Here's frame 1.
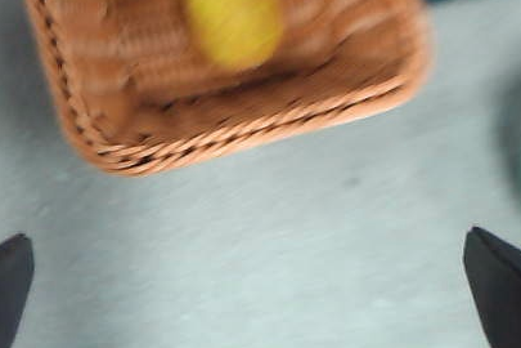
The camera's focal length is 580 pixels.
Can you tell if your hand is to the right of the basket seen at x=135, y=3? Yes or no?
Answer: yes
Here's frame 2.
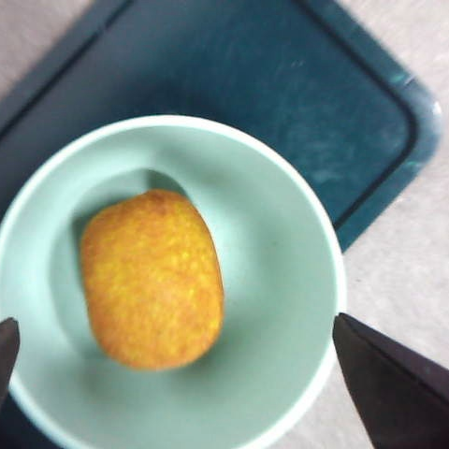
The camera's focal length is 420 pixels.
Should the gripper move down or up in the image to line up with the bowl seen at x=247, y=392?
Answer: down
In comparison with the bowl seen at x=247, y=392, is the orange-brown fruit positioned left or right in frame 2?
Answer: left
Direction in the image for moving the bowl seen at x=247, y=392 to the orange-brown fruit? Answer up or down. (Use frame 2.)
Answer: up
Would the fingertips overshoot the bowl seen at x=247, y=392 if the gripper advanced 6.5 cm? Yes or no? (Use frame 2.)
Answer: yes
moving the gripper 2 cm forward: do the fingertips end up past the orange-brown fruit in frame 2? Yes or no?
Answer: no
